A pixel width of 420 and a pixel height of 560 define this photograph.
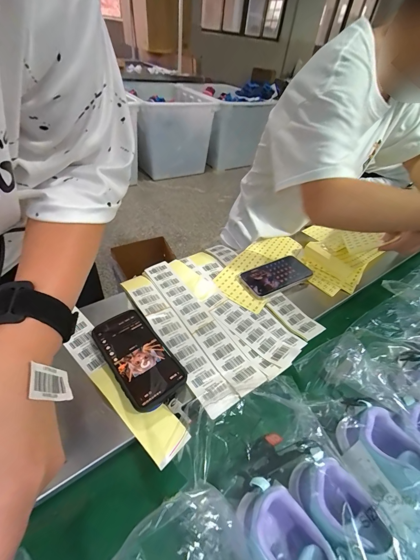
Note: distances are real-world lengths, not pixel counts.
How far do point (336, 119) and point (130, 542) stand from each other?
23.89 inches

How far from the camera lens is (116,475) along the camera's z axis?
1.044 feet

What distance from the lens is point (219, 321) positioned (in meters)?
0.46

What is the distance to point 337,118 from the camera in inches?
17.18

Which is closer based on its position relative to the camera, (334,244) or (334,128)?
(334,128)

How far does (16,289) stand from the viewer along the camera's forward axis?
200mm

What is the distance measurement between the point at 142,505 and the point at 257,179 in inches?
26.45

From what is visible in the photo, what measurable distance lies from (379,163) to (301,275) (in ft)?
1.45

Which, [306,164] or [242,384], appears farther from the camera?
[306,164]

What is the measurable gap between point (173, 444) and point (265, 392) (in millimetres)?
136

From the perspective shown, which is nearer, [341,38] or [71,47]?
[71,47]

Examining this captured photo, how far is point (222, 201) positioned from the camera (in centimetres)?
223.9

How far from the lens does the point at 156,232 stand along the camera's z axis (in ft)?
5.78

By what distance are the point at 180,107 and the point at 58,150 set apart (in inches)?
98.13

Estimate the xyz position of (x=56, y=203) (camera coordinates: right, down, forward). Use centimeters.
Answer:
(-13.6, -6.9, 23.2)

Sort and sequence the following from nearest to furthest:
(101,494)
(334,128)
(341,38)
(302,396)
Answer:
(101,494)
(302,396)
(334,128)
(341,38)

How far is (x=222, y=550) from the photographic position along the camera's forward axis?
26.6 centimetres

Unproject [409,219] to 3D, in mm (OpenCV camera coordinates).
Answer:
(309, -94, 402)

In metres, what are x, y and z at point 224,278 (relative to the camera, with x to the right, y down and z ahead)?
(0.031, -0.002, 0.546)

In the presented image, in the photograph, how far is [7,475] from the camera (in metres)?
0.15

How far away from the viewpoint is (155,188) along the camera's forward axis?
2.22 metres

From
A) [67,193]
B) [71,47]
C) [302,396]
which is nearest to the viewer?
[71,47]

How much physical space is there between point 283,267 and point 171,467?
0.42 metres
